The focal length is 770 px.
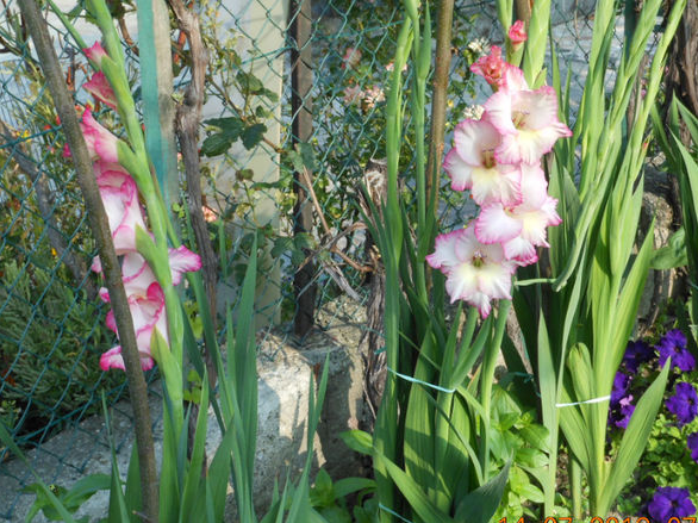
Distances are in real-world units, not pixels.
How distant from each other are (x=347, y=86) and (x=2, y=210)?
1182mm

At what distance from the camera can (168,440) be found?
1.04 metres

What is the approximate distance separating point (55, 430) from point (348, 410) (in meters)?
0.79

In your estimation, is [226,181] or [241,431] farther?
[226,181]

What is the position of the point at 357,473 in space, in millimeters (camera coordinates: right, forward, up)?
(27, 2314, -641)

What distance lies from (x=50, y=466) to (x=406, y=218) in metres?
1.04

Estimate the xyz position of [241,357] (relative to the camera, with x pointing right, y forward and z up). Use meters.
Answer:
(-0.16, 1.13, -0.14)

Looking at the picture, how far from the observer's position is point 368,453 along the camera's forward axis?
1.69 meters

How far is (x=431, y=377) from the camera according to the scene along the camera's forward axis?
1.47 m

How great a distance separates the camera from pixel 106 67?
2.34 ft

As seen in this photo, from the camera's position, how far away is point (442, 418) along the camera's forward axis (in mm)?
1454

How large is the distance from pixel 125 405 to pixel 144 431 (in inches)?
48.3

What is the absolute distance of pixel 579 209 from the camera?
1.66 meters

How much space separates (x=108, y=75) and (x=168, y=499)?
24.0 inches

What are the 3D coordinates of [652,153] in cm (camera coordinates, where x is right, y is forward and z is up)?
(137, 345, 49)

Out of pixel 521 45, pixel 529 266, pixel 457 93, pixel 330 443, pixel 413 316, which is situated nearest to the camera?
pixel 521 45

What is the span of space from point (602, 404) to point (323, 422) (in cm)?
76

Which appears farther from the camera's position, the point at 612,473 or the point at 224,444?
the point at 612,473

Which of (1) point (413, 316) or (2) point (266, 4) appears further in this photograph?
(2) point (266, 4)

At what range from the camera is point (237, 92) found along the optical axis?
195 centimetres

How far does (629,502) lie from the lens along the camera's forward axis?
213cm

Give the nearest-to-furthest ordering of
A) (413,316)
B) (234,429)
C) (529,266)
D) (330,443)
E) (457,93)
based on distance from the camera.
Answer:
(234,429)
(413,316)
(529,266)
(330,443)
(457,93)

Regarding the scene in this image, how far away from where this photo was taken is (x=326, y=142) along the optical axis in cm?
259
